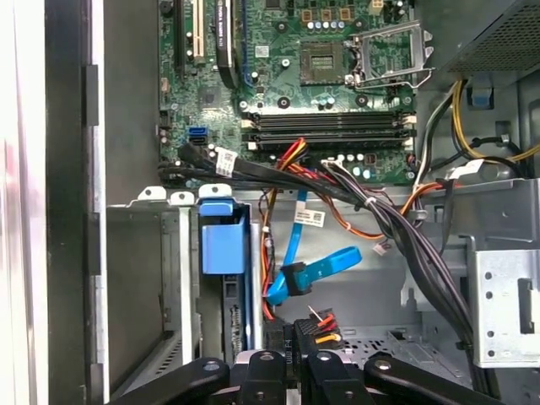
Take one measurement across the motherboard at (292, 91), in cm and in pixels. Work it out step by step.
Actual size ≈ 24.4 cm
Opposite edges: (160, 91), (413, 91)
Size in the image = 413 − 160 = 253 px
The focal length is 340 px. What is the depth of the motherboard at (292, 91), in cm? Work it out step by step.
Distance = focal length × actual size / size in the image = 340 × 24.4 / 253 = 32.8 cm
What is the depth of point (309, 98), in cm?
32.3
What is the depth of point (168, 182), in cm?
31.8
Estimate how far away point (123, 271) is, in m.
0.24
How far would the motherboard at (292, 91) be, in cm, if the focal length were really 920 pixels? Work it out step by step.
Distance = focal length × actual size / size in the image = 920 × 24.4 / 253 = 88.7 cm
